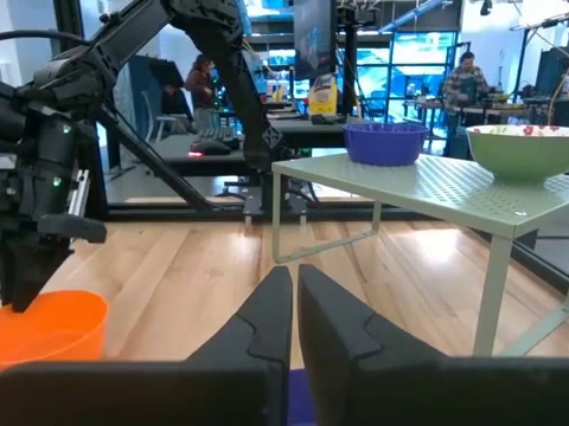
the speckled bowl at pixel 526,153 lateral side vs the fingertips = right
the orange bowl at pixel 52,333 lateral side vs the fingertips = left
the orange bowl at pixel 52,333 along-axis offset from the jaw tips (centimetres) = 23.9
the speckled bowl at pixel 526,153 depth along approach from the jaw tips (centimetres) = 27.5
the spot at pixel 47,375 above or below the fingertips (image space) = below
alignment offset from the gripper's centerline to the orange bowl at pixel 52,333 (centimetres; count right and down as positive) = (-23.0, 20.3)
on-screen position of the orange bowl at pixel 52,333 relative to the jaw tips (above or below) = below
